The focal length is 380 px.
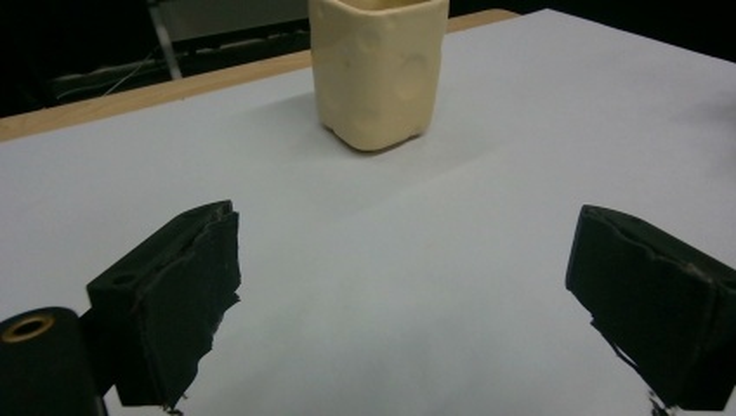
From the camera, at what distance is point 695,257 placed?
0.07 metres

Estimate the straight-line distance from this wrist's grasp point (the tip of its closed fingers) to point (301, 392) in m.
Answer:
0.11

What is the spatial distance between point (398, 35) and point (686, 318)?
231 mm

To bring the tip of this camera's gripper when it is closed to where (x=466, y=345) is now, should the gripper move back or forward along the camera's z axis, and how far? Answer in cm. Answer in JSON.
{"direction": "forward", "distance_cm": 8.1}

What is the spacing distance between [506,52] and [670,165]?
9.85 inches

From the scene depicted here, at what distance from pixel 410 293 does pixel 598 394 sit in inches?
3.99

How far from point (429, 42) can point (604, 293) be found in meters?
0.23

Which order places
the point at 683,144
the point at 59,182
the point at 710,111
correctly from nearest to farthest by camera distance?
the point at 59,182 < the point at 683,144 < the point at 710,111

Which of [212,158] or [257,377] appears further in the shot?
[212,158]

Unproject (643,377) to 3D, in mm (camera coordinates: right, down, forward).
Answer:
(53, 33, 73)

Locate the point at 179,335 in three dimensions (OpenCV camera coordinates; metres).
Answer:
(-0.035, 0.023, 0.069)

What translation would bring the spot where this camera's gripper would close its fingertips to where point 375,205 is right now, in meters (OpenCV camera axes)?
(-0.004, -0.010, 0.156)

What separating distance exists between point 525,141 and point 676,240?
0.923 ft

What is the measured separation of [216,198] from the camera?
0.27 metres

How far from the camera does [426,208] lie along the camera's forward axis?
0.879 ft

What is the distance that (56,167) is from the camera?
0.963 ft

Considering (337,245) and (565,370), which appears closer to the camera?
(565,370)

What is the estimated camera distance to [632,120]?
0.37 m

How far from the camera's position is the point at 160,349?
64mm

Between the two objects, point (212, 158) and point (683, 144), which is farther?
point (683, 144)

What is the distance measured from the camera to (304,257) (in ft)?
0.77

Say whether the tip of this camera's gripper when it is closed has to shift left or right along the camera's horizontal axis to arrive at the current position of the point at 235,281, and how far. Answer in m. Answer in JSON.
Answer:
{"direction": "left", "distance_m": 0.042}

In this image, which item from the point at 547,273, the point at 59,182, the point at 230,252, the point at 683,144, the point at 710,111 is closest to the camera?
the point at 230,252

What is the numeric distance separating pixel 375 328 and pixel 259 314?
64 mm

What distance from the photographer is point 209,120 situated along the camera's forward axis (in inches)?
13.75

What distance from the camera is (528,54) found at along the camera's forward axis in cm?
48.3

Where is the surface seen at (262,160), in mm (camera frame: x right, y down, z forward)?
(-85, -39, 306)
